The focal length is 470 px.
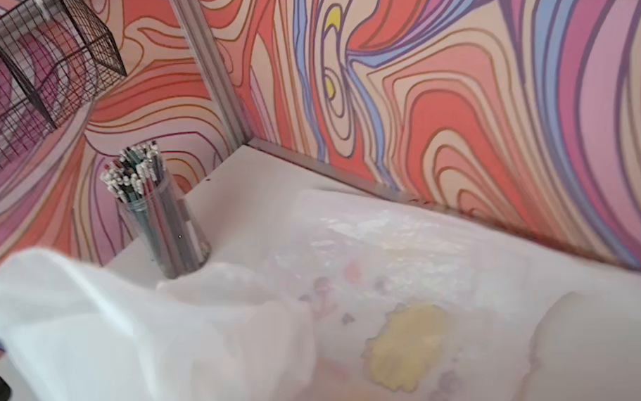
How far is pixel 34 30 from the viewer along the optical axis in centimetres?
61.4

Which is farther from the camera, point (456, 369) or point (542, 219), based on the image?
point (542, 219)

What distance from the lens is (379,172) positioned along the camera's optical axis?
750 mm

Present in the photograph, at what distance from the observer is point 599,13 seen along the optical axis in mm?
438

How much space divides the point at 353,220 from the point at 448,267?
5.21 inches

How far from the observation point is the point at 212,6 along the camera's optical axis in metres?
0.775

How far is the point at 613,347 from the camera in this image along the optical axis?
0.494m

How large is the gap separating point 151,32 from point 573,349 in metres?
0.705

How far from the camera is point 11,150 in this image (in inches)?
25.38

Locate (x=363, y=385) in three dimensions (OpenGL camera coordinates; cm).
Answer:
(3.9, -17.9, -51.4)

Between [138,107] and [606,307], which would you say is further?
[138,107]

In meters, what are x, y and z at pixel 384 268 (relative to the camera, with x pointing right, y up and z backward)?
(0.072, -0.078, -0.615)

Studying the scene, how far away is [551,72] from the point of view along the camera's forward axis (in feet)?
1.609

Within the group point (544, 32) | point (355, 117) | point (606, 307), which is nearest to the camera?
point (544, 32)

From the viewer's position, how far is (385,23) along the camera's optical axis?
0.577 metres

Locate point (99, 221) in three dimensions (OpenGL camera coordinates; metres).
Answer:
(-0.399, -0.035, -0.789)

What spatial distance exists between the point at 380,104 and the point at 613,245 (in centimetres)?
29.1

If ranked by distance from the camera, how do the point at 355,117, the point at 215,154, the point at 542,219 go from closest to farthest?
the point at 542,219, the point at 355,117, the point at 215,154

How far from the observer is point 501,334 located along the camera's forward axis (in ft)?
1.717

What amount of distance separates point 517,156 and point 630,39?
160 millimetres

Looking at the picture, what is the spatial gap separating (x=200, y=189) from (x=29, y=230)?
0.984ft

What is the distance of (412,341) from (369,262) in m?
0.114

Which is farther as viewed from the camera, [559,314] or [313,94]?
[313,94]
